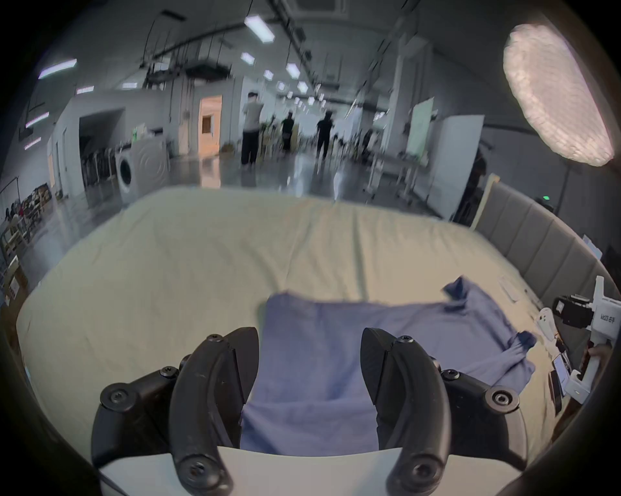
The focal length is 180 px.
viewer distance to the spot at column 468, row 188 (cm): 191.3
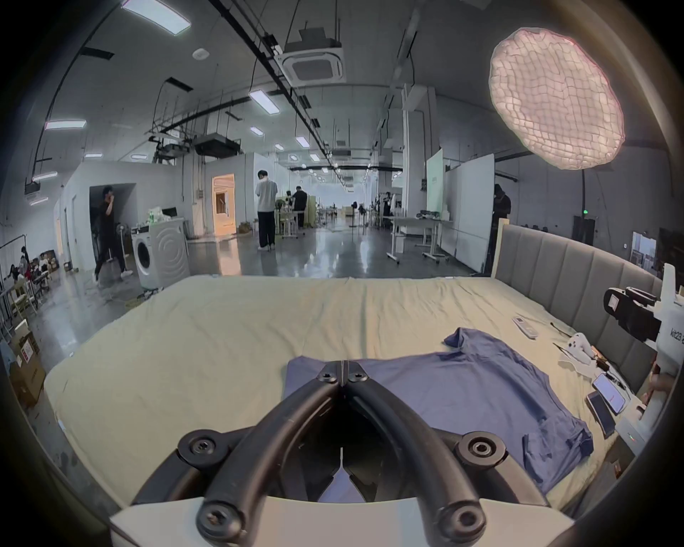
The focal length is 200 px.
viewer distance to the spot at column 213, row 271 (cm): 288.8
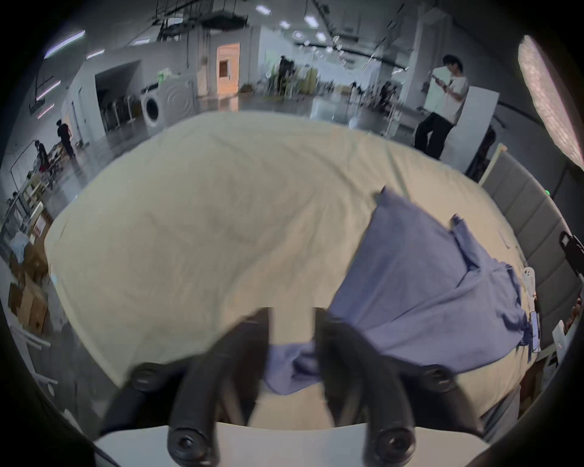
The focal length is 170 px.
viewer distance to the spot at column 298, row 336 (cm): 16.6
